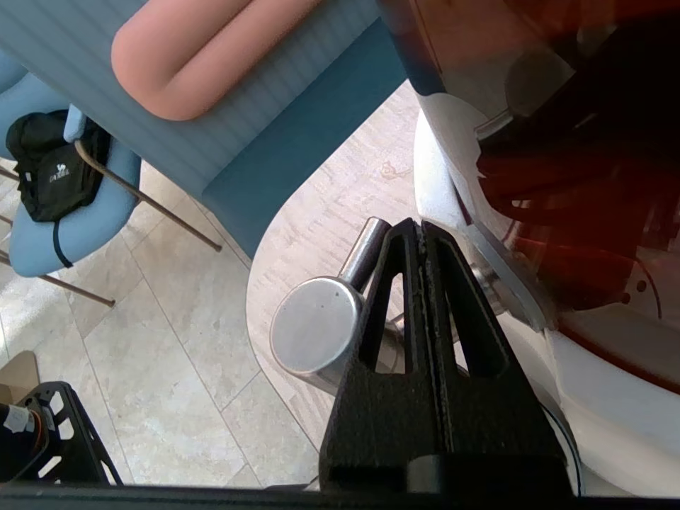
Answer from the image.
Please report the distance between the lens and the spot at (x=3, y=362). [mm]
Looks like 2155 mm.
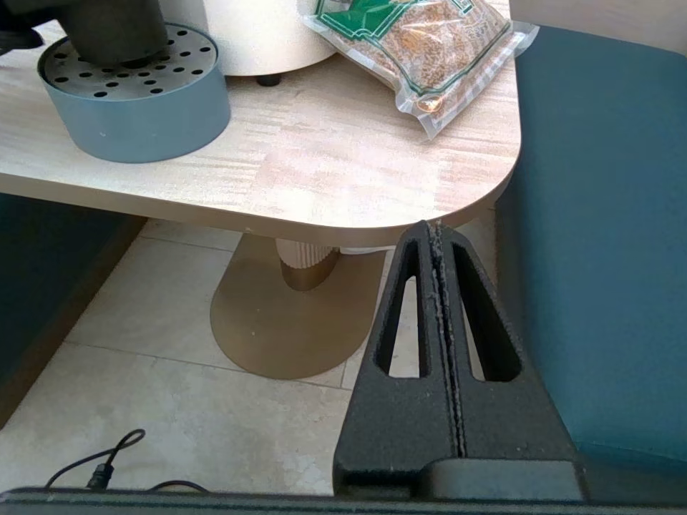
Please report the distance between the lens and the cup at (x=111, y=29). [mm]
Looks like 297 mm.
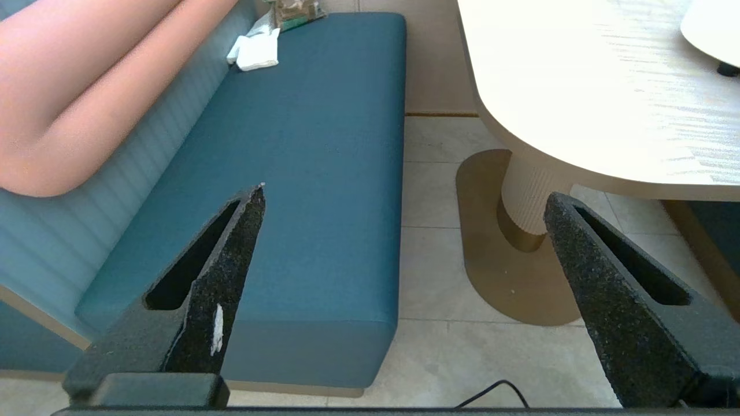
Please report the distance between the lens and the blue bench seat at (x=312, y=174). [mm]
Looks like 757 mm.
